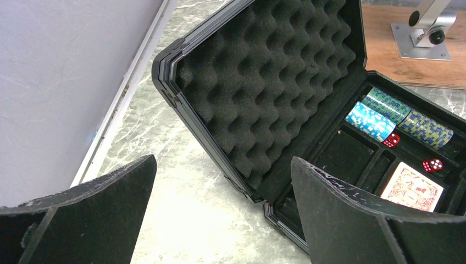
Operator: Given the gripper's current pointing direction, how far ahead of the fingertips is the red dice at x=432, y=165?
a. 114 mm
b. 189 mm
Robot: a. 114 mm
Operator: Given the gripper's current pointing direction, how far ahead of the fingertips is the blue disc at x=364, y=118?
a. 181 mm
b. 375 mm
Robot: a. 181 mm
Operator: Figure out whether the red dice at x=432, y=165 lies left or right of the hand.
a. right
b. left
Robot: a. right
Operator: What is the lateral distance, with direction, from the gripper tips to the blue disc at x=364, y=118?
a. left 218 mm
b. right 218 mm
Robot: b. right 218 mm
